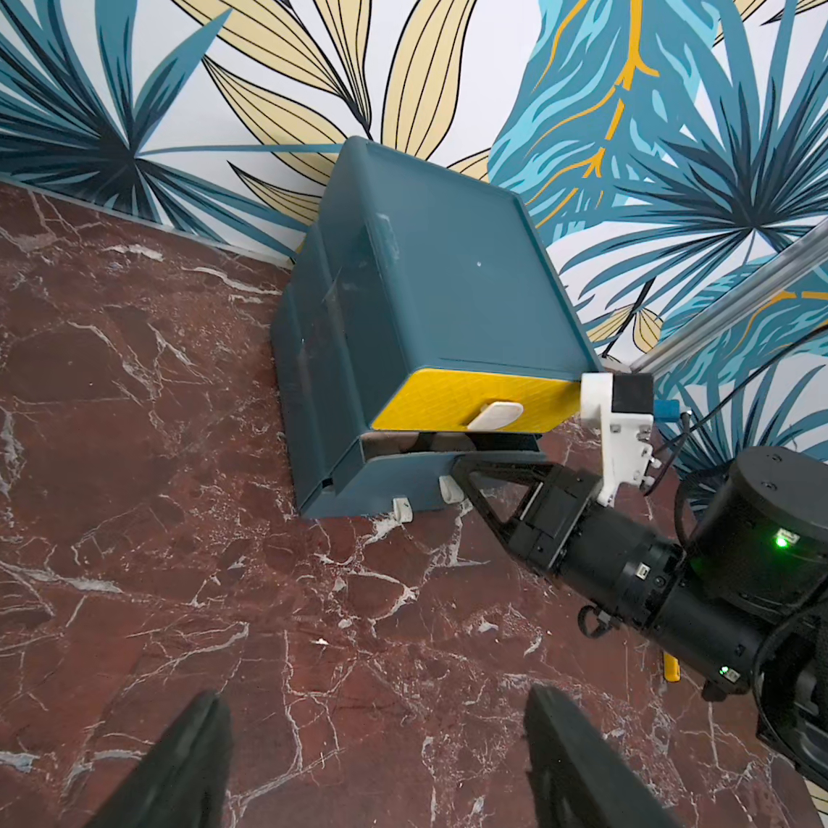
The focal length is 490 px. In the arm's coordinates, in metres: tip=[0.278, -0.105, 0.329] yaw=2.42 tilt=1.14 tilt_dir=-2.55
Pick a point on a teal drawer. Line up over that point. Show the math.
Teal drawer: pixel (436, 285)
Where the gripper would land: (146, 765)
Gap right in the picture ~ 0.097 m
Gap up in the picture ~ 0.264 m
Picture right, in the arm's axes = (cos(yaw), sin(yaw)) = (cos(2.42), sin(2.42)) = (-0.751, 0.661)
Picture up, in the arm's axes = (-sin(yaw), cos(yaw)) = (-0.661, -0.751)
Move = gap right * picture right + gap up * picture up = 0.097 * (-0.751, 0.661) + 0.264 * (-0.661, -0.751) = (-0.247, -0.134) m
Target = tip + move = (0.278, -0.105) + (-0.247, -0.134) = (0.031, -0.239) m
Length of the move = sqrt((-0.247)**2 + (-0.134)**2) = 0.281 m
Lined up already (within 0.02 m)? 0.281 >= 0.02, so no
